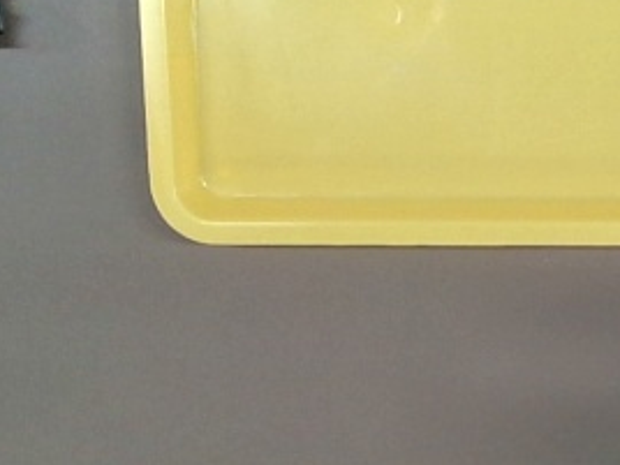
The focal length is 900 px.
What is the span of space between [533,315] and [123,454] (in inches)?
11.06

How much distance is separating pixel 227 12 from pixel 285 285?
0.549 feet

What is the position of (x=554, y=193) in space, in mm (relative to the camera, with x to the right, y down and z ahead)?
(150, -24, 538)

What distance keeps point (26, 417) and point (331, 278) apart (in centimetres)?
22.1

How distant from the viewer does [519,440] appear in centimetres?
56.3

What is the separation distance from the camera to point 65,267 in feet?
1.900

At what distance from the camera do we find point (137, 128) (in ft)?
1.834

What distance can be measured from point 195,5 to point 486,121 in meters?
0.185

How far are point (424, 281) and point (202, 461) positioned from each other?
0.189 metres

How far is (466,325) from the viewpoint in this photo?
55.5 centimetres

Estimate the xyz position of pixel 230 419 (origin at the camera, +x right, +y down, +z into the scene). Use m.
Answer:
(-0.050, 0.122, 0.583)

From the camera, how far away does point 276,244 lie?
1.769 feet

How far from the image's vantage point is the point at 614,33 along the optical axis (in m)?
0.517

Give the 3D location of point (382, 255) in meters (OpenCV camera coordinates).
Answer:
(0.046, 0.015, 0.553)

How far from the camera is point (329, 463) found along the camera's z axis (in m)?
0.581

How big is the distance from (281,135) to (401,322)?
5.41 inches

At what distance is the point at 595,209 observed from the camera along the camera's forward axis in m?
0.530

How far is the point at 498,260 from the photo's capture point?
1.790ft
